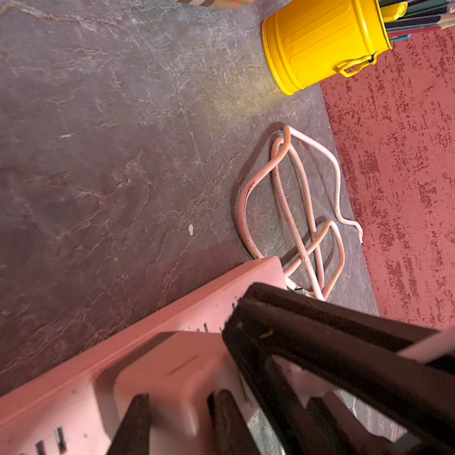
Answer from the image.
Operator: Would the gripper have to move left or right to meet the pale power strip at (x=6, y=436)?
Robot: Left
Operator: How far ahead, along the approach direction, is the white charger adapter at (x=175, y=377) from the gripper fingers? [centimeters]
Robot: 0.5 cm
